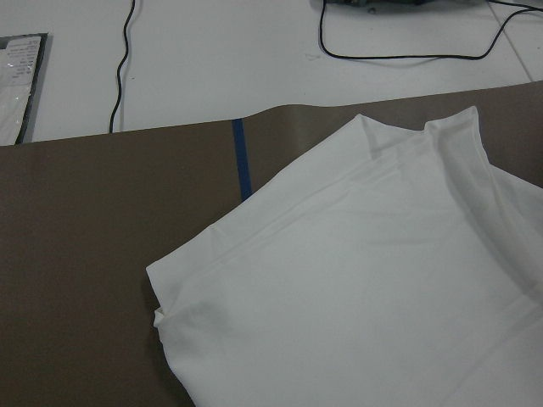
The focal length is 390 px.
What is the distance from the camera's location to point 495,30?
1.926 feet

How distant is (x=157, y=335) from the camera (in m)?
0.30

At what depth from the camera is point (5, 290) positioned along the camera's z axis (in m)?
0.32

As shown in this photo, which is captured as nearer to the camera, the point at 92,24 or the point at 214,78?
the point at 214,78

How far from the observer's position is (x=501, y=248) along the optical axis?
0.33m

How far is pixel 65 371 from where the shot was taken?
0.29 metres

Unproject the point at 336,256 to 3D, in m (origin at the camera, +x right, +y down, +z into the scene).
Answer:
(0.053, 0.042, 0.324)

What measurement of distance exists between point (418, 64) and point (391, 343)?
0.42 m

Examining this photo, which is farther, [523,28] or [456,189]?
[523,28]

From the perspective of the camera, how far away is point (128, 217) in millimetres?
342

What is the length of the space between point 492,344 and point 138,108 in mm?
469

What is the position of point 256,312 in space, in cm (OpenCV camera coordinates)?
(-1.2, 8.2, 30.5)

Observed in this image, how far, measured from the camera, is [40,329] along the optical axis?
0.989 feet

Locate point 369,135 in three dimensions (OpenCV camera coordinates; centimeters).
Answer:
(9.3, -6.7, 37.6)

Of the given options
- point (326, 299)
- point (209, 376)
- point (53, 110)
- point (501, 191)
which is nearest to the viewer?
point (209, 376)

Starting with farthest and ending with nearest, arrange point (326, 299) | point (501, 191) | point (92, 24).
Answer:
point (92, 24) → point (501, 191) → point (326, 299)

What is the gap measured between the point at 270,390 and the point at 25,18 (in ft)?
2.09

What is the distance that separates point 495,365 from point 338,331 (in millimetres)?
116

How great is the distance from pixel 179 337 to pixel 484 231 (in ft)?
0.86

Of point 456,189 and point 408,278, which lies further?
point 456,189

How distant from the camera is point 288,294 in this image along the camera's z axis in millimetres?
311

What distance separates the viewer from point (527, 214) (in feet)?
1.11

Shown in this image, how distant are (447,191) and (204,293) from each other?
228mm
